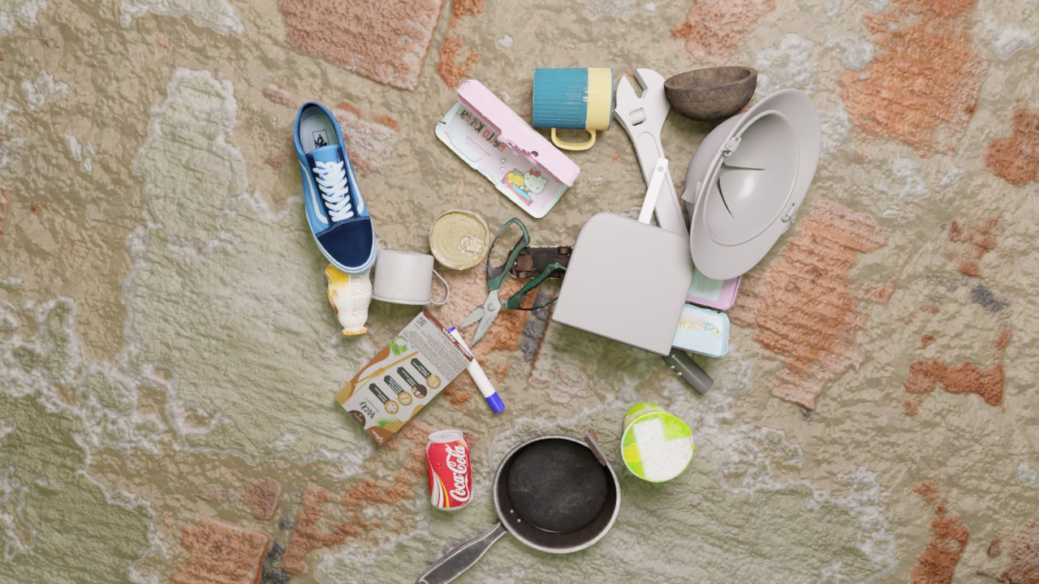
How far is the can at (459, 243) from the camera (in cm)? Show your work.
Edge pixels: (428, 240), (490, 240)
Actual size across the line of sight ≈ 8.8 cm
Apparent size = 490 - 428 = 62 px
Focal length ≈ 740 px
Distance from the camera = focal length · actual size / apparent size = 740 · 8.8 / 62 = 105.0 cm
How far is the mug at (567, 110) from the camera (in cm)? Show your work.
Edge pixels: (572, 67), (572, 150)
Actual size across the line of sight ≈ 11.4 cm
Apparent size = 150 - 67 = 83 px
Distance from the camera = focal length · actual size / apparent size = 740 · 11.4 / 83 = 101.6 cm
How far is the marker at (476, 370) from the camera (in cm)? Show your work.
Edge pixels: (448, 328), (501, 412)
Actual size across the line of sight ≈ 14.6 cm
Apparent size = √((501 - 448)² + (412 - 328)²) = 99 px
Distance from the camera = focal length · actual size / apparent size = 740 · 14.6 / 99 = 109.1 cm
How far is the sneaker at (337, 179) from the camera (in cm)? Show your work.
Edge pixels: (301, 104), (358, 274)
Actual size across the line of sight ≈ 24.2 cm
Apparent size = √((358 - 301)² + (274 - 104)²) = 179 px
Distance from the camera = focal length · actual size / apparent size = 740 · 24.2 / 179 = 100.0 cm
